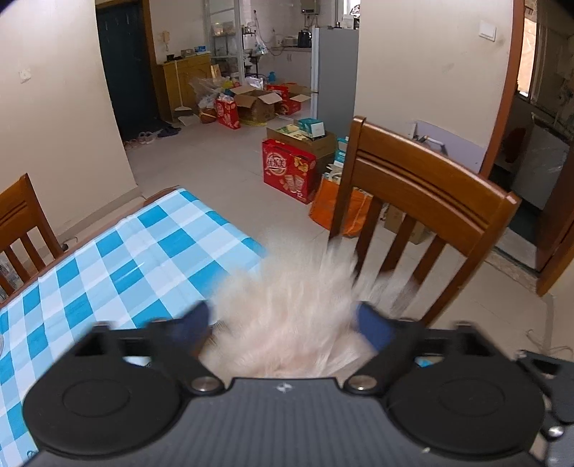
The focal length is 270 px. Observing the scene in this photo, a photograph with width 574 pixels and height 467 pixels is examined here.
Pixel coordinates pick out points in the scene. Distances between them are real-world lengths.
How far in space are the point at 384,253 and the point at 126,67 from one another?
381.7 centimetres

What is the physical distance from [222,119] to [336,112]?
1693 millimetres

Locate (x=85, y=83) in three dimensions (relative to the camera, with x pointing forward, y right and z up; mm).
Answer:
(1176, -1332, 1062)

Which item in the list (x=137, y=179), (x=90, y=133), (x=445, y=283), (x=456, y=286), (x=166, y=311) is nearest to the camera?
(x=166, y=311)

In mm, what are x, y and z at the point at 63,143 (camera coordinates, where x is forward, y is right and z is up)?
(1274, -1516, 674)

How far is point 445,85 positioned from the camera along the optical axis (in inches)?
41.24

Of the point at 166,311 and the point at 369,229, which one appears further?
the point at 369,229

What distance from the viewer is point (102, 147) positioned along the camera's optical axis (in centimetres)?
154.0

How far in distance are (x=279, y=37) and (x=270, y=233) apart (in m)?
4.21

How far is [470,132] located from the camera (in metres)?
1.10

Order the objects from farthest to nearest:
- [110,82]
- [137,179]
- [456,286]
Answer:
[110,82] → [137,179] → [456,286]

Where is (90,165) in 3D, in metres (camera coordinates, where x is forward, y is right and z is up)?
(1.534, -1.422, 0.558)

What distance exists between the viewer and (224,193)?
75.53 inches

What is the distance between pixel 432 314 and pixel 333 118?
1.79 metres

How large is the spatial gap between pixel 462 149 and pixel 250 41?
369.4 centimetres

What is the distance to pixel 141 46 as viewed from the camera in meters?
2.54

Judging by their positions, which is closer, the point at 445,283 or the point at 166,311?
the point at 166,311

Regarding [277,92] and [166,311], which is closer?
[166,311]

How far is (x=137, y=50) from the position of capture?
100.29 inches

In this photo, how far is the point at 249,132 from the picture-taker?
2.80m

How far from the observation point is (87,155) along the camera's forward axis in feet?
4.83

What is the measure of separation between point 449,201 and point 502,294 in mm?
1291

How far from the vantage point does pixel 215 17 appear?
2828mm
